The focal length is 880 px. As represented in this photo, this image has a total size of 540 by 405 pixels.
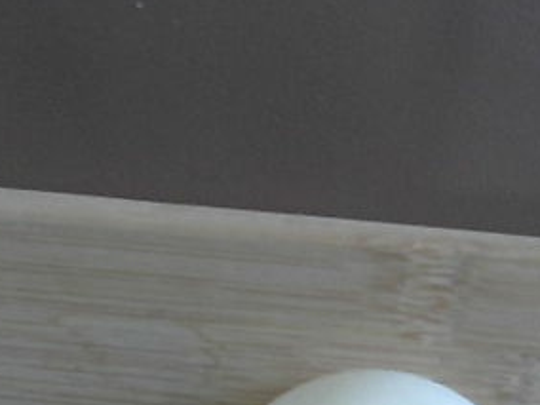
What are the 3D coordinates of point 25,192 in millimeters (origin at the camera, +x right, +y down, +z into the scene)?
(-47, -2, 172)

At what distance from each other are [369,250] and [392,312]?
0.041 ft

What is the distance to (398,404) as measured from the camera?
0.469ft

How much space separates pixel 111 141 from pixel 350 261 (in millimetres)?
54

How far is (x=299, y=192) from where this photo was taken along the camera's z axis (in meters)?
0.17

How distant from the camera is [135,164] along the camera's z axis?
0.582ft

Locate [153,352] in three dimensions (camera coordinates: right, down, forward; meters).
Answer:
(-0.022, 0.029, 0.167)

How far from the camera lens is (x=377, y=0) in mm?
171

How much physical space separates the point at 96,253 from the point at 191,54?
0.141ft

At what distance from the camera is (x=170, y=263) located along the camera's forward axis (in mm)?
165

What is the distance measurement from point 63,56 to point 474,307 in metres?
0.09

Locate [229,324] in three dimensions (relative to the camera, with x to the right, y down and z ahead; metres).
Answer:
(-0.008, 0.023, 0.166)

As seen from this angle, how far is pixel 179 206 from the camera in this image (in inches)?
6.88

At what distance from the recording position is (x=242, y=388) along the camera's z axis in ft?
0.55

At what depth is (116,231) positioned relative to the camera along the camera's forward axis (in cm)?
16.6

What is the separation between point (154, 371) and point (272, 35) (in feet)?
0.23

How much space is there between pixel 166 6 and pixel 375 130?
0.05 m

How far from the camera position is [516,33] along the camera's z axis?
0.17 metres
